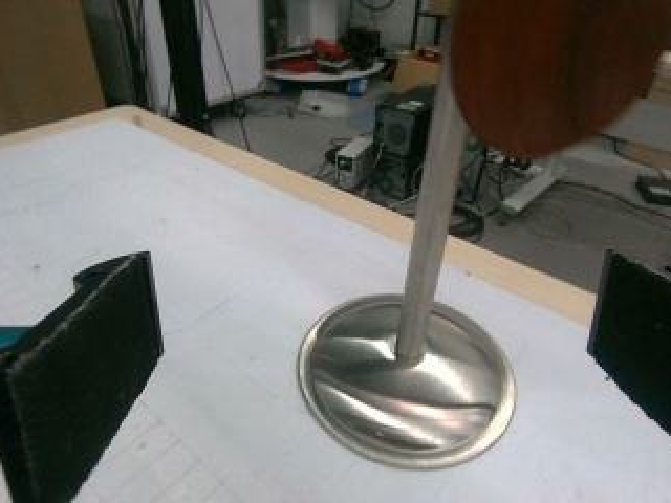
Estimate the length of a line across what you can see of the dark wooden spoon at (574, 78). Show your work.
Real size ≈ 8.0 cm
Edges: (451, 78), (651, 78)
Size in pixels = 651 - 451 = 200 px
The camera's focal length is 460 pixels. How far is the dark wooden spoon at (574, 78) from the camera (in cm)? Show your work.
Depth = focal length · real size / size in pixels = 460 · 8.0 / 200 = 18.4 cm
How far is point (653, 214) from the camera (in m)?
1.733
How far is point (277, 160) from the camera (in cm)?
211.9
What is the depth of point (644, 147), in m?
2.059
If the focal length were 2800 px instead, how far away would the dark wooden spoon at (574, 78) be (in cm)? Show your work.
Depth = focal length · real size / size in pixels = 2800 · 8.0 / 200 = 112.0 cm
